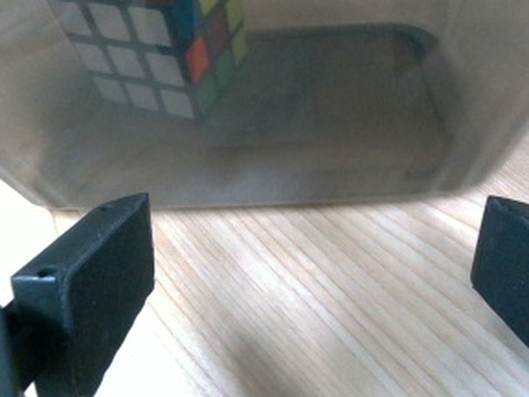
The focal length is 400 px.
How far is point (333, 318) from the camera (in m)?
0.129
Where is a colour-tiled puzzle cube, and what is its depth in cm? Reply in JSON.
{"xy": [153, 28], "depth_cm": 8.6}
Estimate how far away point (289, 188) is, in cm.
14.4
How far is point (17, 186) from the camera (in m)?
0.143
